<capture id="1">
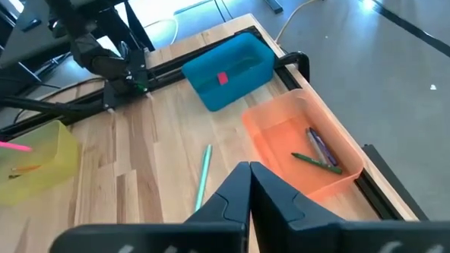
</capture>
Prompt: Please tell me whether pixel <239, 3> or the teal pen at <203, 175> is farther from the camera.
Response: pixel <239, 3>

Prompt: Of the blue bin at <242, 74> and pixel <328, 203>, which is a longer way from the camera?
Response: blue bin at <242, 74>

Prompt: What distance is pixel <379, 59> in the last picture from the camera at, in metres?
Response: 1.679

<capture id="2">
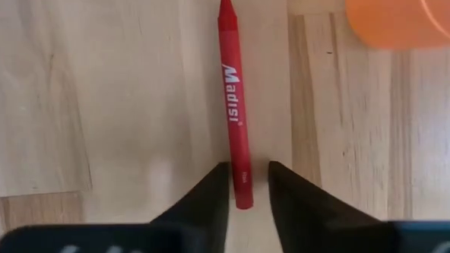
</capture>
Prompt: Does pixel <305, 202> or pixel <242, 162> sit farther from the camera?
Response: pixel <242, 162>

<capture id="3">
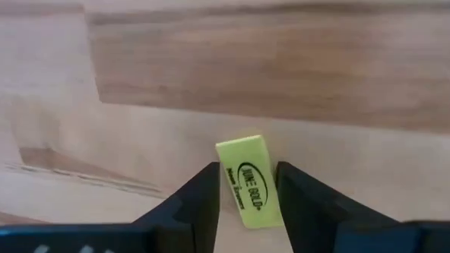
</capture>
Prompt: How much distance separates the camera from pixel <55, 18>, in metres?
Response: 0.112

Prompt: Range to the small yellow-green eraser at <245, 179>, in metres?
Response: 0.111

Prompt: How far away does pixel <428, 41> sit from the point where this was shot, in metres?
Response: 0.078

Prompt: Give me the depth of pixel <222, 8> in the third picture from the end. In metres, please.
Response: 2.627

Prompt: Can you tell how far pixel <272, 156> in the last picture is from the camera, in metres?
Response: 0.108

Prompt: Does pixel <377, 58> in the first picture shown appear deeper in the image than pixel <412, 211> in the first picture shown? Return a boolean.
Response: True

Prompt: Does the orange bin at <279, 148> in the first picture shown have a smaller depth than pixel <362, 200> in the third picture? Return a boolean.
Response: False

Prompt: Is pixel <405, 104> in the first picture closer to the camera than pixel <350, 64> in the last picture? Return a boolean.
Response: False

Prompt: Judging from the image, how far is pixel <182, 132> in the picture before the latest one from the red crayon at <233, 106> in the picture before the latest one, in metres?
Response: 0.026

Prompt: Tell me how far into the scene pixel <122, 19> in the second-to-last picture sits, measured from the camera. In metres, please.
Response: 0.098

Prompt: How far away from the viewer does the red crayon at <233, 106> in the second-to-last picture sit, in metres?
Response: 0.093

